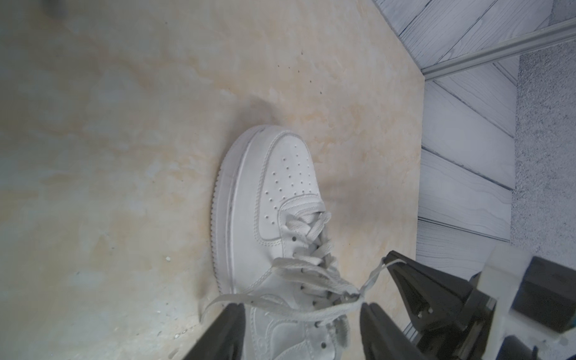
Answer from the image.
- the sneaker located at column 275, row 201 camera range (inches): 7.1
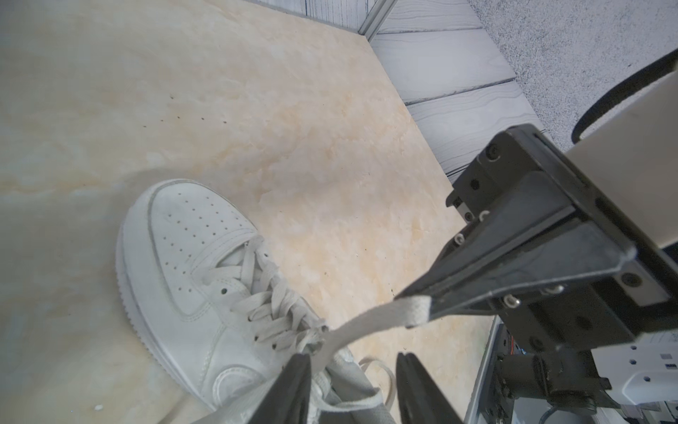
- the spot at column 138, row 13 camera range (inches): 10.4
